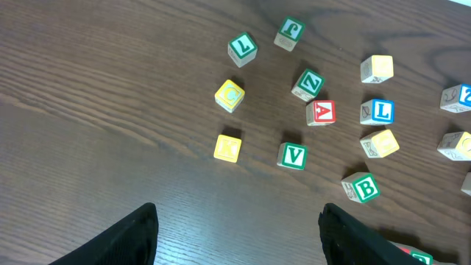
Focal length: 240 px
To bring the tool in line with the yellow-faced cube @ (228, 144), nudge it left.
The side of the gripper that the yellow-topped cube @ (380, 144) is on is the right.
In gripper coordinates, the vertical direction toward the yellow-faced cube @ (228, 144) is down.
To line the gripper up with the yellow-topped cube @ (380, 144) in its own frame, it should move 0.190 m right and 0.081 m down.
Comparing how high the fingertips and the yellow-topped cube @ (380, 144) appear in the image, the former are lower.
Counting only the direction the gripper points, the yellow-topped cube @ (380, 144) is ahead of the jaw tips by 0.206 m.
